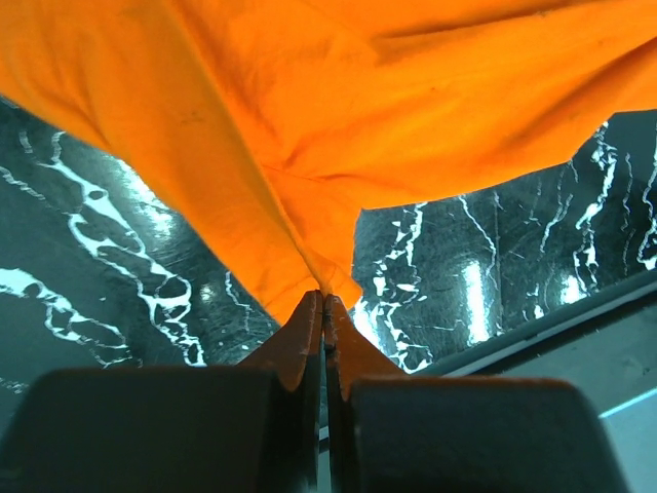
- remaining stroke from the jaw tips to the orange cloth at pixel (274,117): 8.7 centimetres
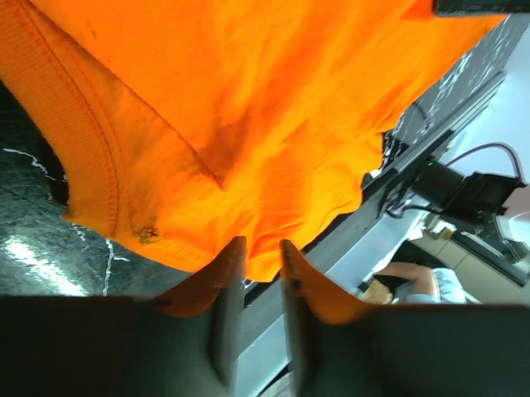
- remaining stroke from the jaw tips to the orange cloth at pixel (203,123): 3.8 centimetres
